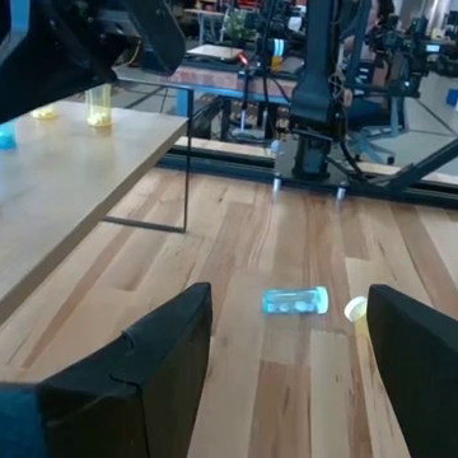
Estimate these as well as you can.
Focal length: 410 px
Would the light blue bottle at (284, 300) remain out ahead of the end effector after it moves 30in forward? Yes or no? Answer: No
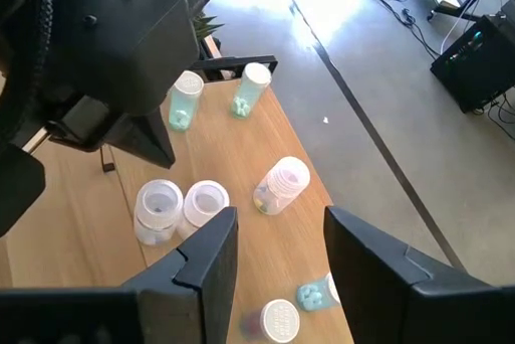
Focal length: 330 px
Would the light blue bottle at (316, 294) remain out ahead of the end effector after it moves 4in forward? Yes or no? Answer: Yes
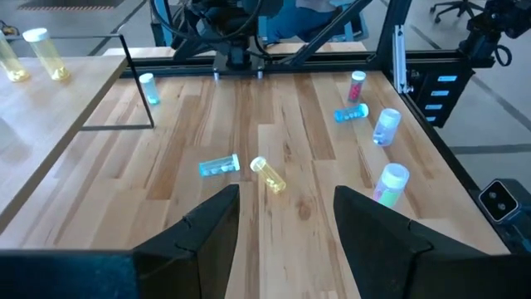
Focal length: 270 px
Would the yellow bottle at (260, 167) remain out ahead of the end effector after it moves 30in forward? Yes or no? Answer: No
